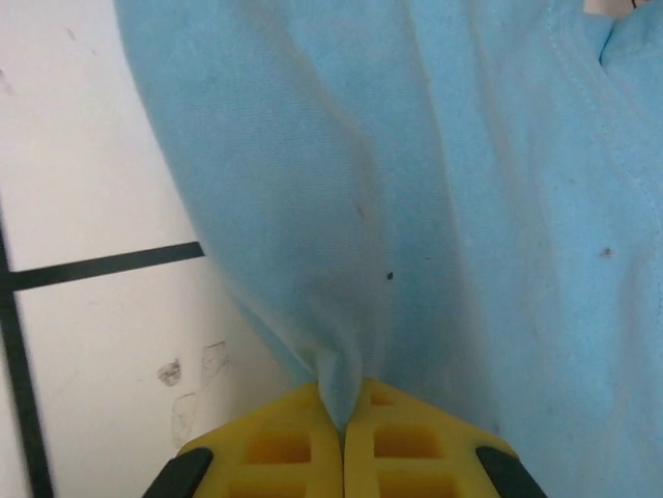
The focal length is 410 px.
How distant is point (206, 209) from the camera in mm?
96

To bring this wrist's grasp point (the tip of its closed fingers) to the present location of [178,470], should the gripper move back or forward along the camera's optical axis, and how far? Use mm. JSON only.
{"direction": "back", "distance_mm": 35}

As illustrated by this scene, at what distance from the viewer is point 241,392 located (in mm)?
97

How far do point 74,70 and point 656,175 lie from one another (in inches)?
8.52

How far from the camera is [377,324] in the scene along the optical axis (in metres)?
0.109

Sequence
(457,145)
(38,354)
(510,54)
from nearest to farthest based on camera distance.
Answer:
1. (38,354)
2. (457,145)
3. (510,54)

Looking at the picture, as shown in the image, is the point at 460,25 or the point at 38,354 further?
the point at 460,25

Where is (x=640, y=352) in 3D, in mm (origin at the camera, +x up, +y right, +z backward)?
(-38, 119, -156)

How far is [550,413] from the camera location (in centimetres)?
13.2

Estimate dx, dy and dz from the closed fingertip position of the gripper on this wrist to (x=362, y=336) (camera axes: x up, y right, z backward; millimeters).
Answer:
(13, 6, -10)

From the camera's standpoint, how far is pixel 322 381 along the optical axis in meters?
0.085

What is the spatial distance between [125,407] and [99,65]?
0.078 meters

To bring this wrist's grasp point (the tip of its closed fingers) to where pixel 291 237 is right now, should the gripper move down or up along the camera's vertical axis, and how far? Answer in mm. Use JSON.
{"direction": "up", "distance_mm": 38}

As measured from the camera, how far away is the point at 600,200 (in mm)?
161

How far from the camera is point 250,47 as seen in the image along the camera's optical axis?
100 millimetres

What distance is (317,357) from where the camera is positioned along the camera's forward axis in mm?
90

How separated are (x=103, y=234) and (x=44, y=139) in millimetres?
24

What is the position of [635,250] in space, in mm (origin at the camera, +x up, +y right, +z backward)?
(1, 123, -163)

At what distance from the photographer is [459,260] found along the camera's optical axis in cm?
12.6

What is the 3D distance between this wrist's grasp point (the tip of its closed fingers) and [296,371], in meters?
0.014

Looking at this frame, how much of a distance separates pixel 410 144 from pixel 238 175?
55 mm

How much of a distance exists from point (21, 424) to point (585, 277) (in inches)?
6.77

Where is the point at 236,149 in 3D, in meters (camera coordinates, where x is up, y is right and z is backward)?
(0.025, -0.023, -0.098)

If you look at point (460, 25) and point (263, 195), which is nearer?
point (263, 195)

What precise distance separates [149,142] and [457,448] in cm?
9.1

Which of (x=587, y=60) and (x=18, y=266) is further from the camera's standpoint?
(x=587, y=60)

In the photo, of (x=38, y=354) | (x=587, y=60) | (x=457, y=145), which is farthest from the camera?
(x=587, y=60)
